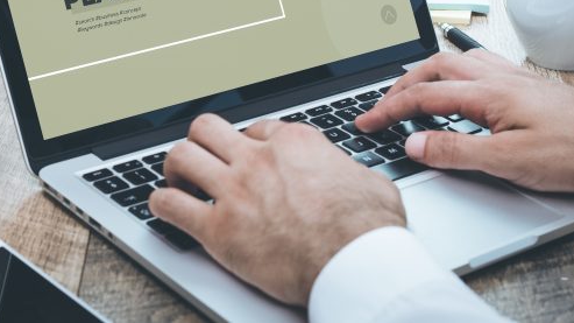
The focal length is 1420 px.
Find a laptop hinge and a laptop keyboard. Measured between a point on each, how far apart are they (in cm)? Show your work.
Laptop hinge: at (253, 110), depth ≈ 92.5 cm
Laptop keyboard: at (321, 118), depth ≈ 91.9 cm
Offset in the image plane ≈ 4.5 cm
Depth offset = 92.5 - 91.9 = 0.6 cm
Straight-line distance = √(offset in the image plane² + depth offset²) = √(4.5² + 0.6²) = 4.5 cm
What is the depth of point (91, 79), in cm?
88.8
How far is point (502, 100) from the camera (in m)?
0.879
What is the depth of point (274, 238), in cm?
76.0
